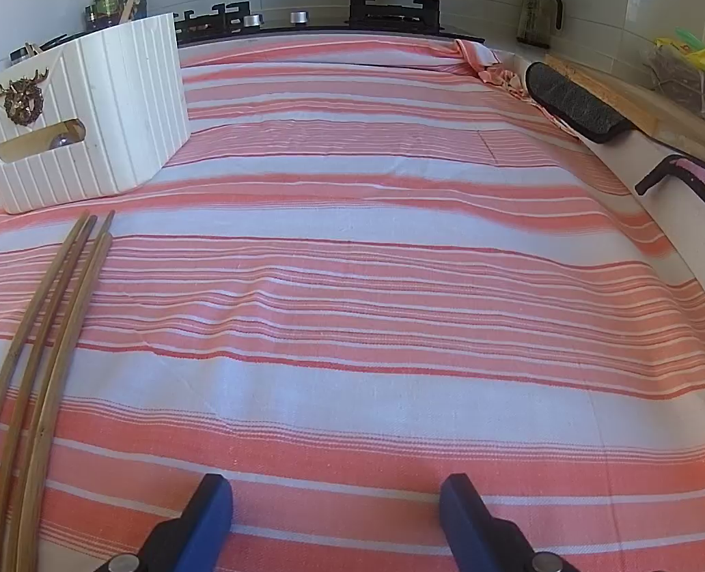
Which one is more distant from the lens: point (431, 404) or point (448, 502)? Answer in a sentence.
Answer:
Depth comparison of point (431, 404) and point (448, 502): the farther is point (431, 404).
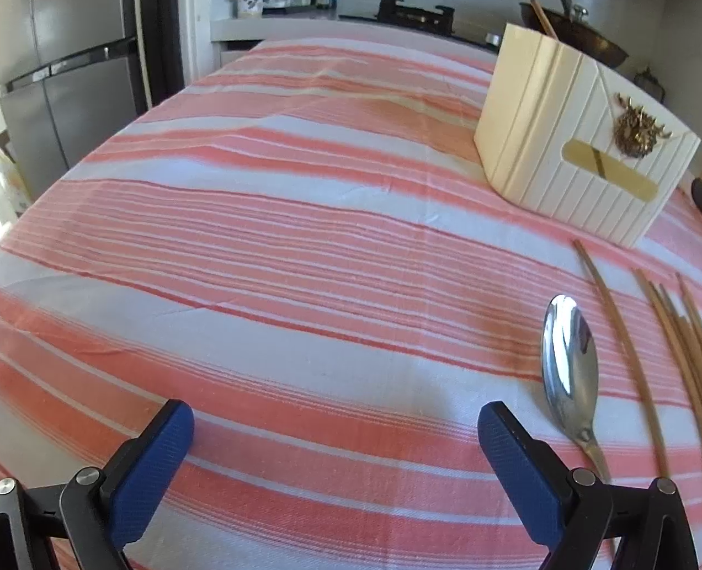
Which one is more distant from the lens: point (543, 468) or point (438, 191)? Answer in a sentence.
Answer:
Depth comparison of point (543, 468) and point (438, 191): the farther is point (438, 191).
